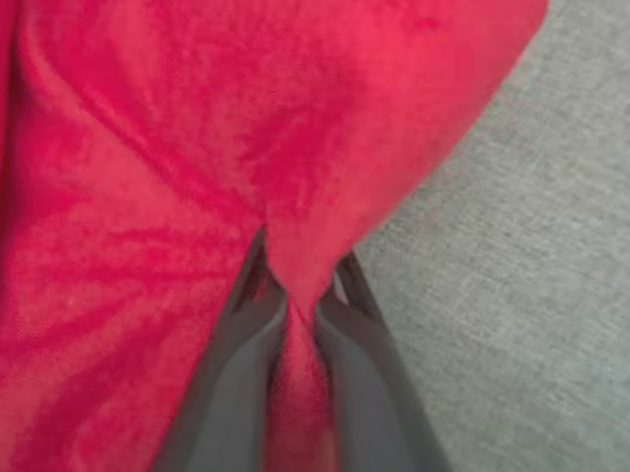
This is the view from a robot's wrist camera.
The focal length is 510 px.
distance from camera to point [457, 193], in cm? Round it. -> Close to 12 cm.
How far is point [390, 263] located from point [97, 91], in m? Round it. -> About 0.09 m, straight-line.
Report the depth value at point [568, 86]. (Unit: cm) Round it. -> 12 cm, roughly.
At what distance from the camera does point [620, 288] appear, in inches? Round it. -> That's 5 in.
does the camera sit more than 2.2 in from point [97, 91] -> Yep
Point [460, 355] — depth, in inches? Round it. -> Around 5 in.
